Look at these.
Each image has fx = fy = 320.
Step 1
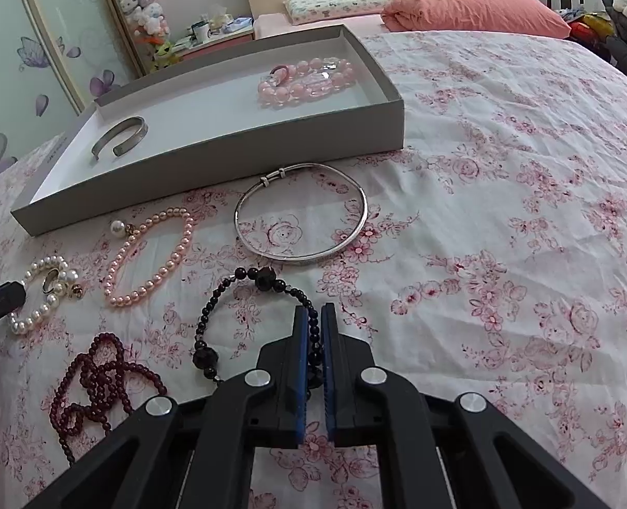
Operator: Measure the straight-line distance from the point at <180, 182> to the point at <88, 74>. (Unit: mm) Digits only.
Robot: 1746
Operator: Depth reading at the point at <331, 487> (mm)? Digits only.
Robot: 92
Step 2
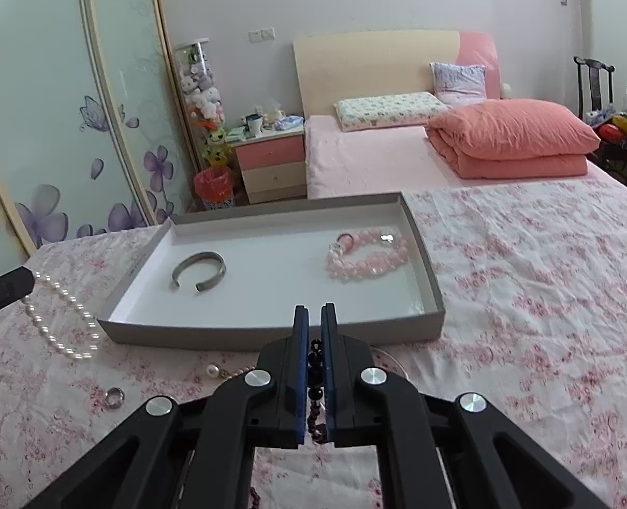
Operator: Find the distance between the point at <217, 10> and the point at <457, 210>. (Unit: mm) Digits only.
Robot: 2220
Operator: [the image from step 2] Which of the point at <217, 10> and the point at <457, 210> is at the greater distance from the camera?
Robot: point at <217, 10>
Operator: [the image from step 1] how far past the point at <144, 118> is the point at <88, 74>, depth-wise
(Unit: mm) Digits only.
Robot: 891
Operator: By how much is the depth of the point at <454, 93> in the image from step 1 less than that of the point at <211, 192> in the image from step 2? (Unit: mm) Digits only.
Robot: 1730
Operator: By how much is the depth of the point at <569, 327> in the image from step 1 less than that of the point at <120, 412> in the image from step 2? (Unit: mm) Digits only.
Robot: 115
